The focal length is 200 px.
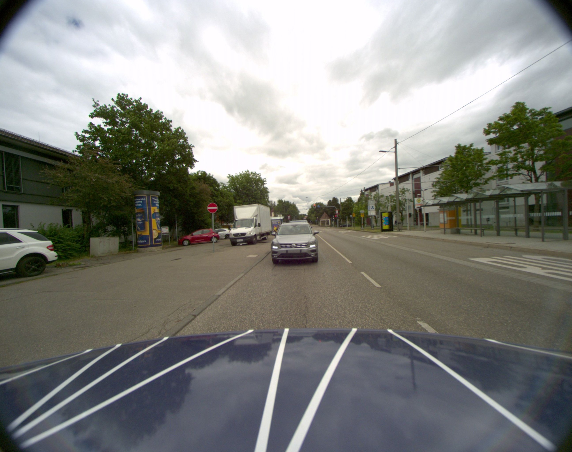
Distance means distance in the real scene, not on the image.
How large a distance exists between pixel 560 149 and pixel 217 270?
26.6m

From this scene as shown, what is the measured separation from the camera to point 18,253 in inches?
277

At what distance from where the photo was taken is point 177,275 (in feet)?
23.3

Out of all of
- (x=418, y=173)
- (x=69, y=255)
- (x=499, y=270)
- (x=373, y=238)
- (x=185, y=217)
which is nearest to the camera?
(x=499, y=270)

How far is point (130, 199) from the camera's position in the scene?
14.2 m

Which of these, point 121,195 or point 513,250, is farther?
point 121,195

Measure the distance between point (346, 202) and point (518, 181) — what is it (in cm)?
4711

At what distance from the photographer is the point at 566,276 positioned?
532cm

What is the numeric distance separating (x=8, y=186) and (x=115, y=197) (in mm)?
10395

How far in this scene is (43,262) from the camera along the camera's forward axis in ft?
25.5

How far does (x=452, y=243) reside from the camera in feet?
38.0

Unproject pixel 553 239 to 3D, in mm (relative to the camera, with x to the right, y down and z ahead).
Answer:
(13417, 555, 10119)

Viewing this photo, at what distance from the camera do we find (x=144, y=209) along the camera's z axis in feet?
43.9

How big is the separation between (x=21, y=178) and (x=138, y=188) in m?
6.19

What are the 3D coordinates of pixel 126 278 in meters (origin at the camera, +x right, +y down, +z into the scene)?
(-5.70, 1.78, 7.10)

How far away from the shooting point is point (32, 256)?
7.37 meters

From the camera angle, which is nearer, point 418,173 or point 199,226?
point 199,226

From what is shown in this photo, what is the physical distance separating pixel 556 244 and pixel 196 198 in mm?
26471

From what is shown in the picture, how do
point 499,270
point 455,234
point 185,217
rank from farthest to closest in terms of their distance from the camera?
1. point 185,217
2. point 455,234
3. point 499,270

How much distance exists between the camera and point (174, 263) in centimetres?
956

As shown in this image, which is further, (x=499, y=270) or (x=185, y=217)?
(x=185, y=217)

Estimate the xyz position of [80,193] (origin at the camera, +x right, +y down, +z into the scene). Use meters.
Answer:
(-13.71, -2.28, 13.36)

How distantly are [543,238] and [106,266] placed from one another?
22.2 meters
